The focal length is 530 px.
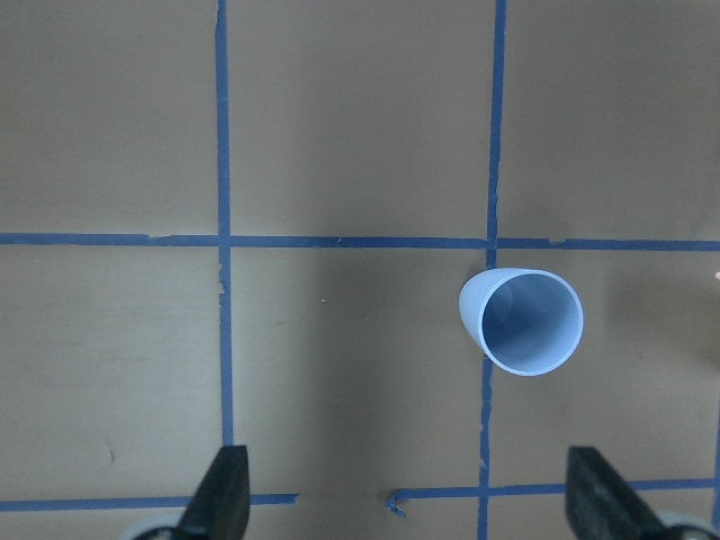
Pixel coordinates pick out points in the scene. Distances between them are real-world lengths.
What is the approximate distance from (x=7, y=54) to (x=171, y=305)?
24.4cm

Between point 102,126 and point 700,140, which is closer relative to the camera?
point 102,126

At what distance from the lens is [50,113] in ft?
1.438

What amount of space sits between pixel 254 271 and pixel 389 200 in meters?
0.137

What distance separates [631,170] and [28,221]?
0.540 meters

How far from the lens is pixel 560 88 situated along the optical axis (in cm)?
47.4

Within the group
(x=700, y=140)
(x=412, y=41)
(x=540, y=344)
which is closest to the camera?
(x=540, y=344)

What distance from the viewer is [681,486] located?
1.774 ft

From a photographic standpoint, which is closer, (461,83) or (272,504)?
(461,83)

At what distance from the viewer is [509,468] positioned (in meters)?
0.520

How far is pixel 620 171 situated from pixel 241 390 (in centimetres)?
40.7

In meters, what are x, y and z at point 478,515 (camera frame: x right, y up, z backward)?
(0.109, -0.246, -0.524)

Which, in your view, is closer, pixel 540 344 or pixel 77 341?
pixel 540 344

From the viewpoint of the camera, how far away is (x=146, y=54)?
0.439 meters

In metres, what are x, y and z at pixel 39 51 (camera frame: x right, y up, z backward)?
(-0.271, 0.180, -0.431)

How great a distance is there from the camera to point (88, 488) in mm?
485

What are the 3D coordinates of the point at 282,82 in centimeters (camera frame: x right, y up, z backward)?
(-7.4, 16.0, -45.2)

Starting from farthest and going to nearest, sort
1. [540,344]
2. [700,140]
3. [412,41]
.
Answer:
[700,140]
[412,41]
[540,344]

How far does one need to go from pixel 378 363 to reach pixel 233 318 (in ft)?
0.459

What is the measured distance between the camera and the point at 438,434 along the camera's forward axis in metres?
0.509

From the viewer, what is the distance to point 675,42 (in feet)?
1.568

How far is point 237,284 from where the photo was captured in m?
0.473

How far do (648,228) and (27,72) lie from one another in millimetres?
566
